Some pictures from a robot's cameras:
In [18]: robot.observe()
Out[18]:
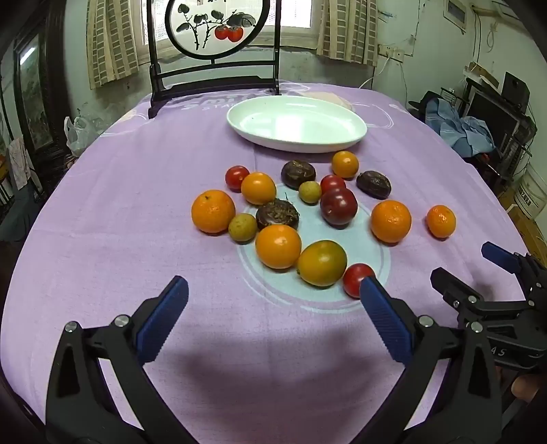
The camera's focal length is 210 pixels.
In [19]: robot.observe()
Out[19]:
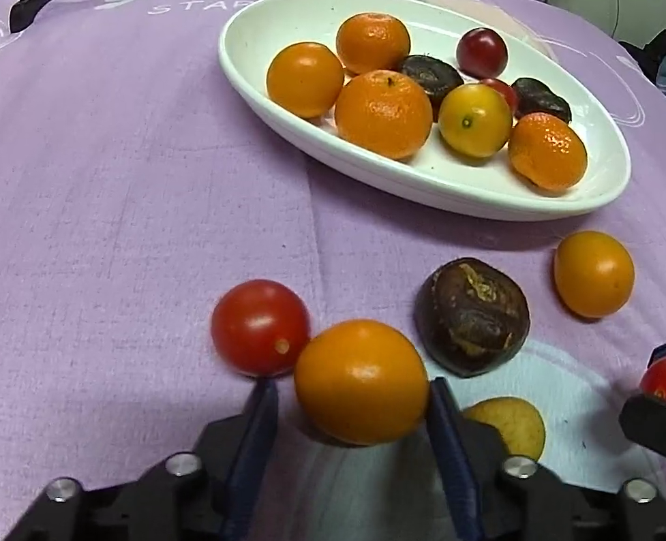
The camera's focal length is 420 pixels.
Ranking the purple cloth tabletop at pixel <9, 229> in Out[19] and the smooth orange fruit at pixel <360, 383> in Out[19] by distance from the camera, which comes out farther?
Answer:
The purple cloth tabletop is deeper.
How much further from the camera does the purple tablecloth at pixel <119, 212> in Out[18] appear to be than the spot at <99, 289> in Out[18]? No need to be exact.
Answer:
67 mm farther.
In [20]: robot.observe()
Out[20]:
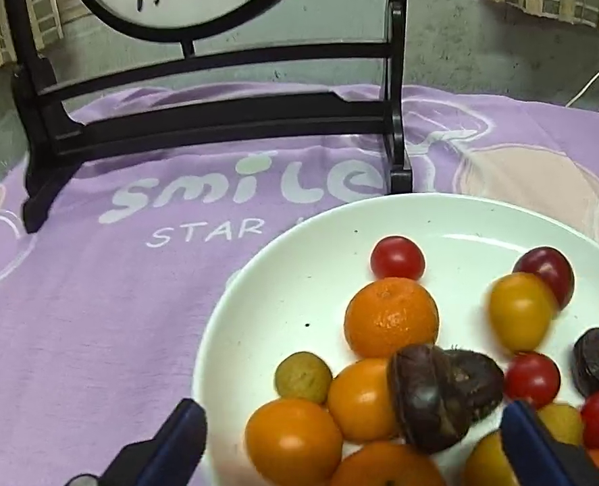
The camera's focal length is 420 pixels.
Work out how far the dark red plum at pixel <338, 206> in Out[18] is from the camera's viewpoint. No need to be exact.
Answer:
Looks like 198 mm.
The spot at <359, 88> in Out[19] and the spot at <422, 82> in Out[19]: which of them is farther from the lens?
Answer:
Probably the spot at <422, 82> in Out[19].
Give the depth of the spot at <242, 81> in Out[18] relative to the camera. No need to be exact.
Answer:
It's 477 mm away.
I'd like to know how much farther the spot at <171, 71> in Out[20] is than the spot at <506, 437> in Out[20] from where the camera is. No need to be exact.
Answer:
It's 227 mm deeper.
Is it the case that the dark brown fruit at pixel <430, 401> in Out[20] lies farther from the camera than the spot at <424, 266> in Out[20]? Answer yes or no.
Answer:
no
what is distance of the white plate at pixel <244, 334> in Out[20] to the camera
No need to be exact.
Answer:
It's 202 mm away.
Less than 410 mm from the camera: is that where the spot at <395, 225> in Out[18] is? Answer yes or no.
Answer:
yes
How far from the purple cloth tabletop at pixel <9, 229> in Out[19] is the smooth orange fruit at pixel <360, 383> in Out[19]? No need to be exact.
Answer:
About 156 mm, straight-line.
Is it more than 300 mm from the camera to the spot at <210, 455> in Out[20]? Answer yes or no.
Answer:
no
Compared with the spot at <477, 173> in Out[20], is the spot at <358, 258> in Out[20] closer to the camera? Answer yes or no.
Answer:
yes
